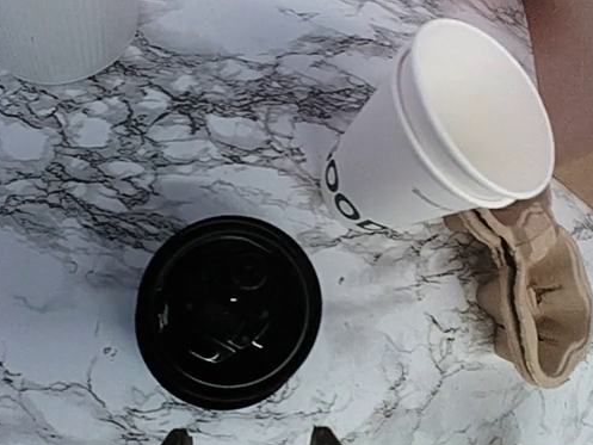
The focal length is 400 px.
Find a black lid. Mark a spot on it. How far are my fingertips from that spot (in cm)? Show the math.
Where the fingertips would meet: at (251, 444), depth ≈ 9.3 cm
Black lid: at (229, 311), depth ≈ 20.8 cm
Ahead = object depth - fingertip depth = 20.8 - 9.3 = 11.5 cm
Right of the fingertips ≈ -1.0 cm
Down from the fingertips ≈ -1.3 cm
Distance = √(ahead² + right² + down²) = √(11.5² + (-1.0)² + (-1.3)²) = 11.6 cm
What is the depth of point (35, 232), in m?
0.208
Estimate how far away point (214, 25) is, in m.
0.269
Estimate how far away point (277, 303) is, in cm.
20.9
